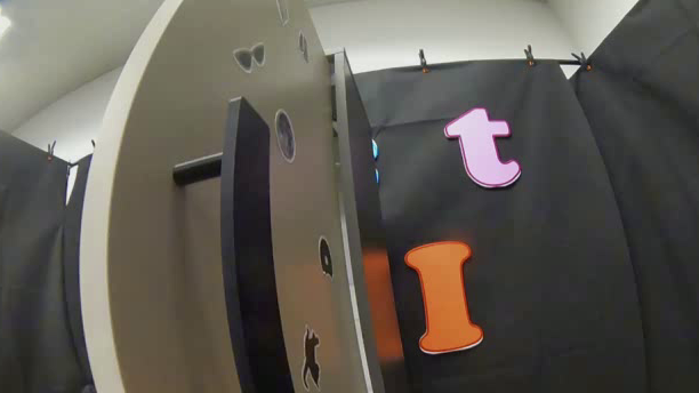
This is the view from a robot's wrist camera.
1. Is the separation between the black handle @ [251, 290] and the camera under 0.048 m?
no
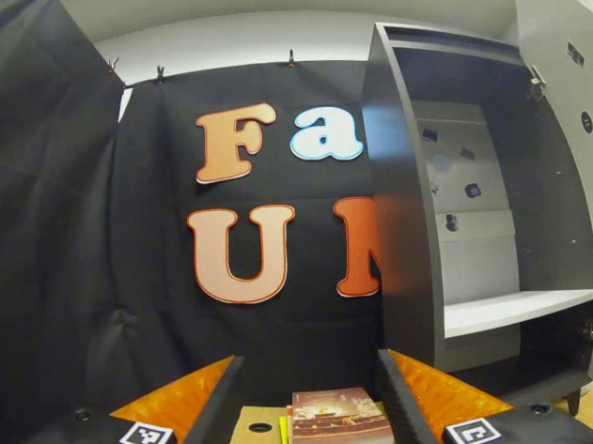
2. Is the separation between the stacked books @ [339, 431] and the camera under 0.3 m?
no
